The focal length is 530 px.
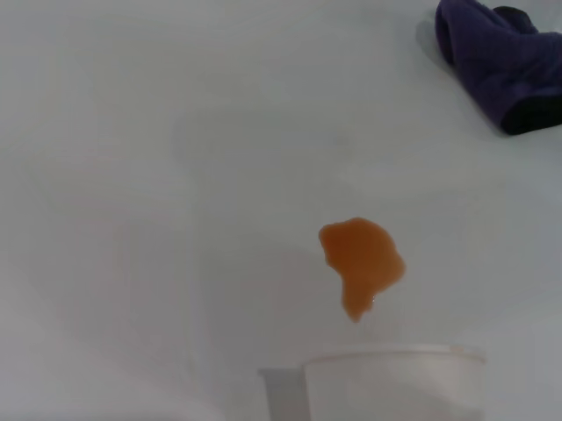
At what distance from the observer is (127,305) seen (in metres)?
0.245

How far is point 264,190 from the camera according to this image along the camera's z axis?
29.1 cm

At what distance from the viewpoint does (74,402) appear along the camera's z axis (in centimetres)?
22.0

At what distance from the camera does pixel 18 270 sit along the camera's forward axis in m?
0.245

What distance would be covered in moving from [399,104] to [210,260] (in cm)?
16.7

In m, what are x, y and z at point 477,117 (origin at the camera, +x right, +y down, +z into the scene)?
(0.131, -0.063, 0.351)

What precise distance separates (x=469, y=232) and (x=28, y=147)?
0.790ft

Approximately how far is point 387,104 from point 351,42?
0.058 metres

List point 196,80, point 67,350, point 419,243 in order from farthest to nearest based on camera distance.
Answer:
point 196,80 → point 419,243 → point 67,350

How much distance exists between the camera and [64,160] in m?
0.280

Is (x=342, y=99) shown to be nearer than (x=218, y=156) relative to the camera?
No

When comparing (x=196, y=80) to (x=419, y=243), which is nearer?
(x=419, y=243)

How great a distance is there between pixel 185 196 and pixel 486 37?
21.6cm

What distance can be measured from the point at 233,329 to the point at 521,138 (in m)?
0.227

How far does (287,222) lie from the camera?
0.283 meters

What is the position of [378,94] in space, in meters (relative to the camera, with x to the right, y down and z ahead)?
(0.066, -0.077, 0.347)

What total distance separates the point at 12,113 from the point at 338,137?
182 mm

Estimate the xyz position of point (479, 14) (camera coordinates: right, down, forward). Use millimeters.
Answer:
(129, -127, 343)

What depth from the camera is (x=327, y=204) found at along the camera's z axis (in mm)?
293

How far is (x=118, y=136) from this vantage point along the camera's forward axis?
0.964 ft

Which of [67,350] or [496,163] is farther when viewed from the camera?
[496,163]

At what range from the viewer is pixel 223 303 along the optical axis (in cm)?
25.3

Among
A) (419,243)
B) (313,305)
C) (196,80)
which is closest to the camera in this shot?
(313,305)
